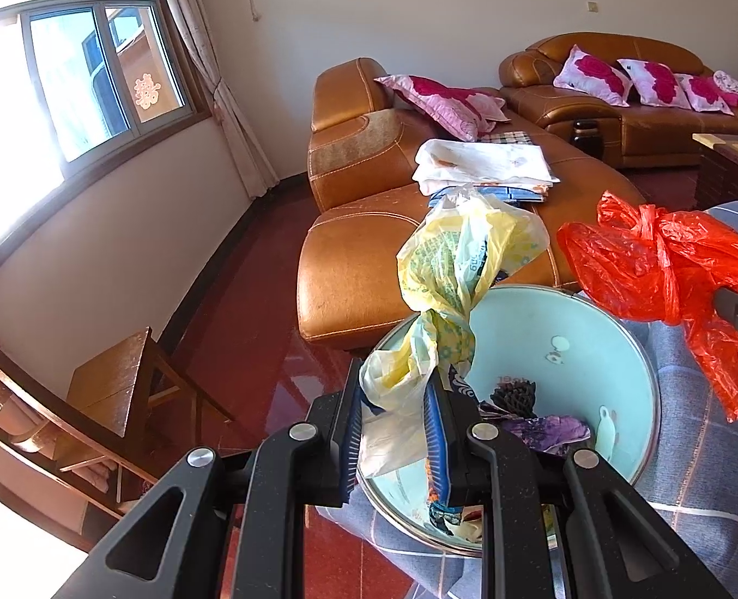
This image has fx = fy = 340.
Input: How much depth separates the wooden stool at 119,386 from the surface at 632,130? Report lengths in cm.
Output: about 59.6cm
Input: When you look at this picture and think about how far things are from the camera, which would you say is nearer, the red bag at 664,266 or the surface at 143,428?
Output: the red bag at 664,266
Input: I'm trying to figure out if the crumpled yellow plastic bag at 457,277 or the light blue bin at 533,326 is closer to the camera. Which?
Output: the crumpled yellow plastic bag
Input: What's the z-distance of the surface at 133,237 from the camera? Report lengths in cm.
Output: about 125.9cm
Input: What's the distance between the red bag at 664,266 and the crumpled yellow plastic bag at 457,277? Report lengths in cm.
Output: about 11.4cm
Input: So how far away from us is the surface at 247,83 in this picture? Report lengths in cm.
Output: about 201.4cm
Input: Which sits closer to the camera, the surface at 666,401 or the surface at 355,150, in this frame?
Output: the surface at 666,401
